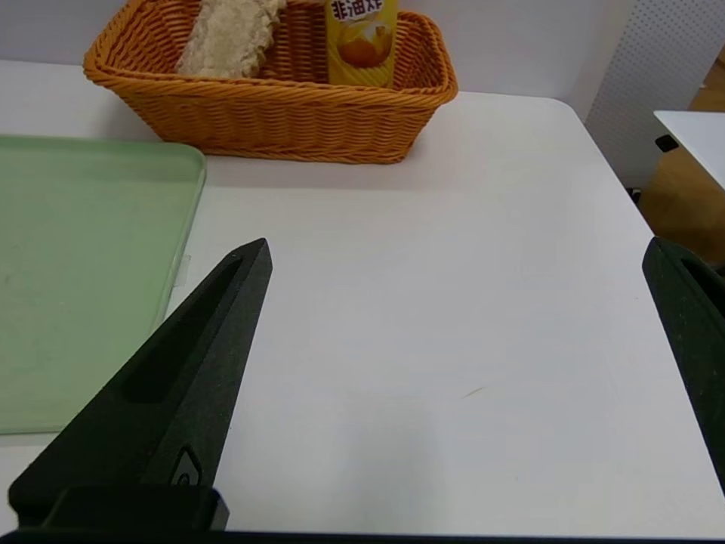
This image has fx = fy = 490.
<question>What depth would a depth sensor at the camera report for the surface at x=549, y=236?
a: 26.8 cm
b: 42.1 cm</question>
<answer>b</answer>
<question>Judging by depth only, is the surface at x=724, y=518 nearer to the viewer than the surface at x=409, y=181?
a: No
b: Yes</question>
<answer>b</answer>
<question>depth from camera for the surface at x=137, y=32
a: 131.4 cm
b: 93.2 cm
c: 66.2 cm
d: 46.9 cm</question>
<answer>d</answer>
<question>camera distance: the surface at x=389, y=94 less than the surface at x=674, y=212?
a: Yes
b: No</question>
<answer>a</answer>
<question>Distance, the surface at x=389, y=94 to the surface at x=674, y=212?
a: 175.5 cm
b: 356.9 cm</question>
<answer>a</answer>
